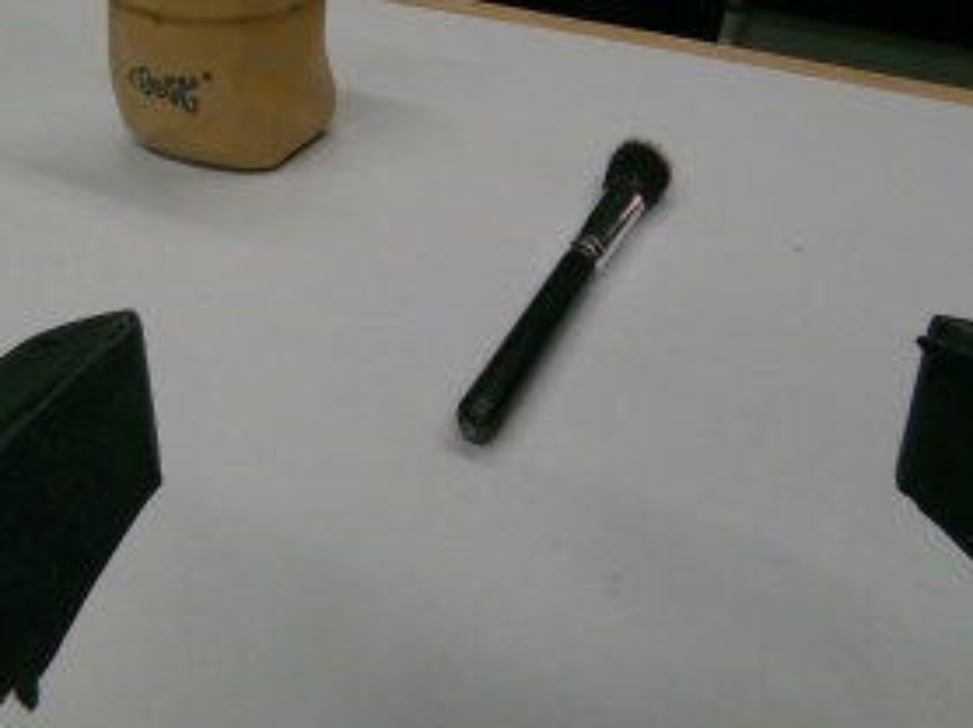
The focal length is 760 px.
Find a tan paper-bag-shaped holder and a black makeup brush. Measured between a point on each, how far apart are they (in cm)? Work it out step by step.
Tan paper-bag-shaped holder: pixel (215, 36), depth ≈ 25.7 cm
Black makeup brush: pixel (558, 288), depth ≈ 21.4 cm
Difference across the image ≈ 14.0 cm
Depth difference = 25.7 − 21.4 = 4.3 cm
Total distance = √(difference across the image² + depth difference²) = √(14.0² + 4.3²) = 14.6 cm
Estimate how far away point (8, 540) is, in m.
0.06
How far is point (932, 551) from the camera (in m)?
0.16
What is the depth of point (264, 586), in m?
0.15
